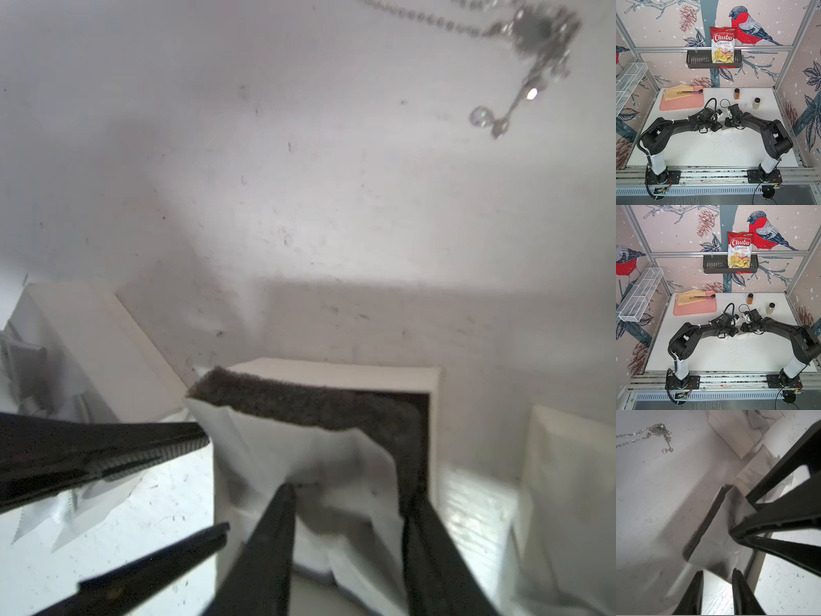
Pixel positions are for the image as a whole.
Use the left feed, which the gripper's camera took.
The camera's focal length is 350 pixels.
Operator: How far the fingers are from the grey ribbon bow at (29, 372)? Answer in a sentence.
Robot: The fingertips are 13.0 cm from the grey ribbon bow at (29, 372).
